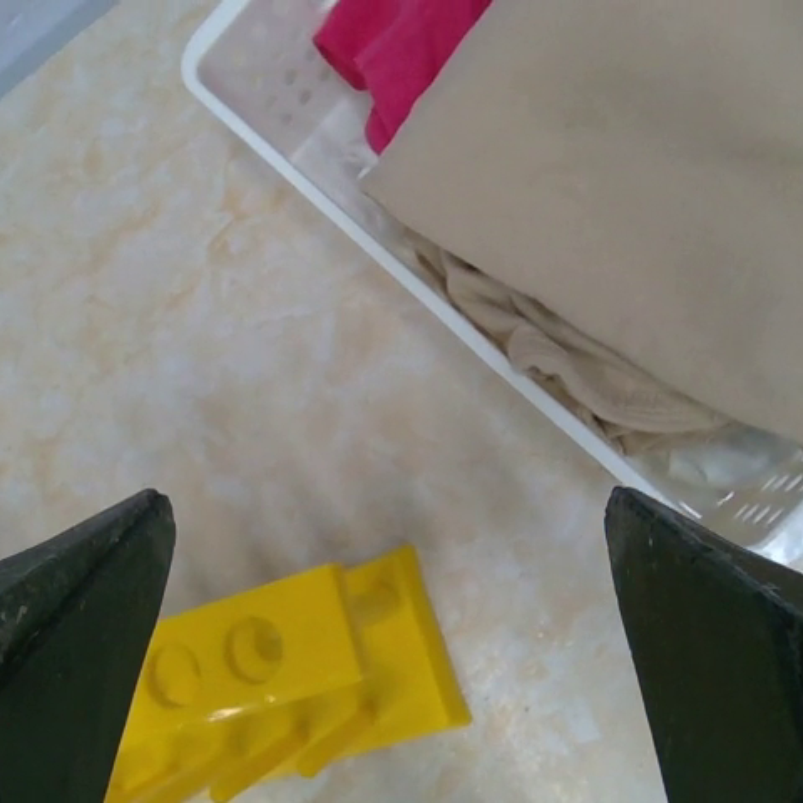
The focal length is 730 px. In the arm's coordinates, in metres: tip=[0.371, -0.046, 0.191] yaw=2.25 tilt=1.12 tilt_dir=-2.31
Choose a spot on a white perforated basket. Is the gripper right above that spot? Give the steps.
White perforated basket: pixel (258, 74)
Going straight down, the gripper lands at: (515, 543)
Offset right in the image ≈ -0.096 m
Offset up in the image ≈ 0.201 m
Image right, in the arm's axes = (cos(yaw), sin(yaw)) = (cos(2.25), sin(2.25)) = (-0.628, 0.778)
Image up, in the arm's axes = (-sin(yaw), cos(yaw)) = (-0.778, -0.628)
Move = offset right * image right + offset up * image up = -0.096 * (-0.628, 0.778) + 0.201 * (-0.778, -0.628) = (-0.096, -0.201) m
Goal = tip + move = (0.371, -0.046) + (-0.096, -0.201) = (0.275, -0.247) m
Length of the move = sqrt((-0.096)^2 + (-0.201)^2) = 0.223 m
Lined up (within 0.02 m)? 0.223 >= 0.02, so no
